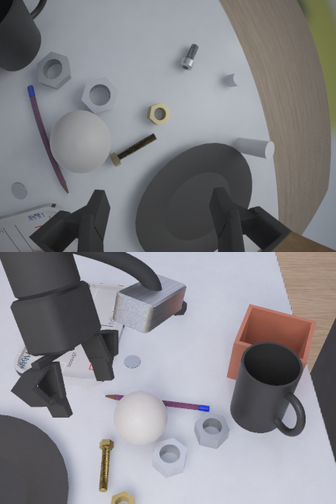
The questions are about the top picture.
**From the camera's point of view, is the ball @ (80, 142) more than 7 centimetres away? Return a boolean.**
true

**Identify the one closer to the camera: the nut @ (164, 115) or the spot at pixel (246, 247).**
the nut @ (164, 115)

**Camera-to-coin @ (19, 190) range? Use cm. Roughly is fine. Spell it out.**
sixteen centimetres

**Need to know the nearer one: the bolt @ (131, 149) or the plate @ (188, 197).**
the bolt

